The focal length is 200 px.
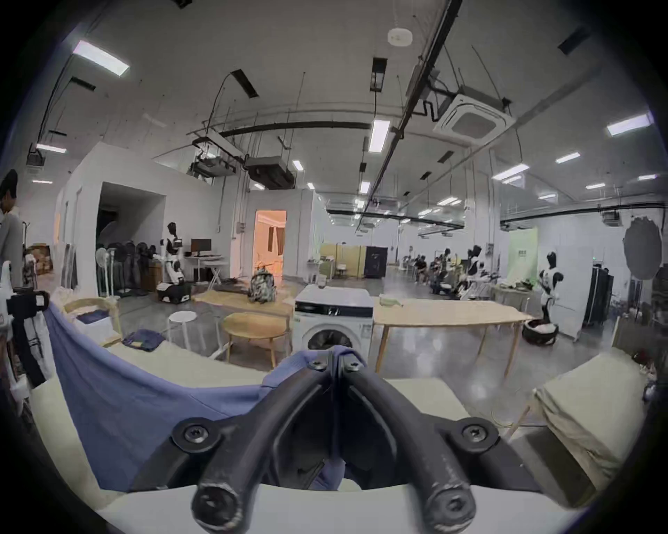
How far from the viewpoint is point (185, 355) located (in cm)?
82.7

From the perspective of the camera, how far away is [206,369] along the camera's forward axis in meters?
0.78

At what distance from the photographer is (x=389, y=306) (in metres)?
1.53

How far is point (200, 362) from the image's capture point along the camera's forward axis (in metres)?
0.82

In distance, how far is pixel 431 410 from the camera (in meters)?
0.63

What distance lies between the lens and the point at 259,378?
2.645ft

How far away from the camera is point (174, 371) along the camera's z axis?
67.9 cm

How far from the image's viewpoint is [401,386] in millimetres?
809

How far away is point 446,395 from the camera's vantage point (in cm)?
73.3

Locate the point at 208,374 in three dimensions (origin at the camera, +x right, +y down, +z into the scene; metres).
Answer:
(-0.614, 0.525, 0.748)

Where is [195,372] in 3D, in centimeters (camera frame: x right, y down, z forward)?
(-68.7, 52.1, 73.4)
